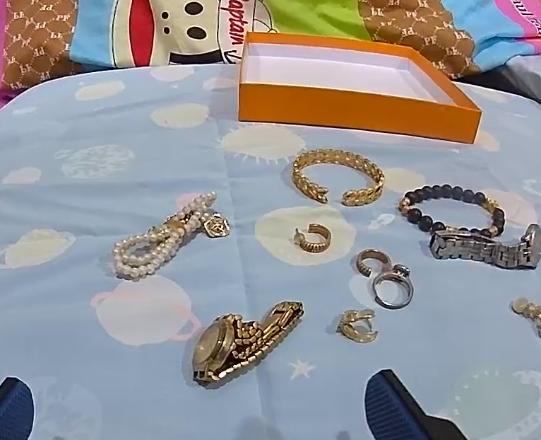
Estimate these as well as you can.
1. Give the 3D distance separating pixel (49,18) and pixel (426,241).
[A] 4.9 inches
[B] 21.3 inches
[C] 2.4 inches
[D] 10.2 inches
B
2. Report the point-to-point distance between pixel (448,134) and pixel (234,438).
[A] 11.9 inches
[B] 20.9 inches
A
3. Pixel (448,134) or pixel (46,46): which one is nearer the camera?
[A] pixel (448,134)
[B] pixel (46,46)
A
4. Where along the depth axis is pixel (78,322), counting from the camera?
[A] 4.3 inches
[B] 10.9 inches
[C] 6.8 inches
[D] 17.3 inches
C
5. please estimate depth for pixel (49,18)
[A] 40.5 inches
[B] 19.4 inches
B
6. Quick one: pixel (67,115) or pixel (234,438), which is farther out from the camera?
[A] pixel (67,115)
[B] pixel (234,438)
A
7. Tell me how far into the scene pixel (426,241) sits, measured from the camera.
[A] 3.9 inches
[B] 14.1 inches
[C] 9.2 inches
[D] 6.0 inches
C
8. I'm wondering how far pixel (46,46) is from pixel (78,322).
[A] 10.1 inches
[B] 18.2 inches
B
